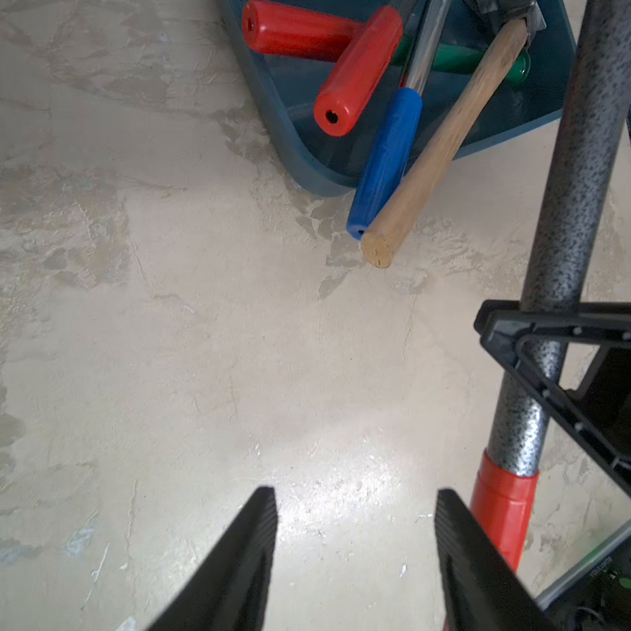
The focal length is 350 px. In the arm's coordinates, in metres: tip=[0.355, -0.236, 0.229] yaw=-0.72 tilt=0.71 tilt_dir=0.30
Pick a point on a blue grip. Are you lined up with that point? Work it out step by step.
Blue grip: at (395, 134)
Spot straight below the gripper: (253, 404)
Error right in the picture ≈ 0.081 m
Error up in the picture ≈ 0.185 m
Picture right, in the arm's axes = (cos(yaw), sin(yaw)) = (cos(-0.72), sin(-0.72)) = (0.752, -0.659)
Picture up, in the arm's axes = (-sin(yaw), cos(yaw)) = (0.659, 0.752)
Move = error right × picture right + error up × picture up = 0.081 × (0.752, -0.659) + 0.185 × (0.659, 0.752) = (0.183, 0.086) m
Target = tip + move = (0.355, -0.236) + (0.183, 0.086) = (0.538, -0.150) m
Length of the move = √(0.183² + 0.086²) = 0.202 m
Lined up (within 0.02 m)? 0.202 ≥ 0.02, so no
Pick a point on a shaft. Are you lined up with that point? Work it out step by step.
Shaft: at (616, 20)
Spot straight below the gripper: (253, 404)
Error right in the picture ≈ 0.096 m
Error up in the picture ≈ 0.155 m
Picture right, in the arm's axes = (cos(yaw), sin(yaw)) = (cos(-0.72), sin(-0.72)) = (0.752, -0.659)
Picture up, in the arm's axes = (-sin(yaw), cos(yaw)) = (0.659, 0.752)
Move = error right × picture right + error up × picture up = 0.096 × (0.752, -0.659) + 0.155 × (0.659, 0.752) = (0.174, 0.053) m
Target = tip + move = (0.355, -0.236) + (0.174, 0.053) = (0.529, -0.183) m
Length of the move = √(0.174² + 0.053²) = 0.182 m
Lined up (within 0.02 m)? 0.182 ≥ 0.02, so no
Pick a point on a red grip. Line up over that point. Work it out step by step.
Red grip: at (346, 90)
Spot straight below the gripper: (253, 404)
Error right in the picture ≈ 0.029 m
Error up in the picture ≈ 0.178 m
Picture right, in the arm's axes = (cos(yaw), sin(yaw)) = (cos(-0.72), sin(-0.72)) = (0.752, -0.659)
Picture up, in the arm's axes = (-sin(yaw), cos(yaw)) = (0.659, 0.752)
Move = error right × picture right + error up × picture up = 0.029 × (0.752, -0.659) + 0.178 × (0.659, 0.752) = (0.139, 0.115) m
Target = tip + move = (0.355, -0.236) + (0.139, 0.115) = (0.494, -0.121) m
Length of the move = √(0.139² + 0.115²) = 0.180 m
Already lined up (within 0.02 m)? 0.180 ≥ 0.02, so no
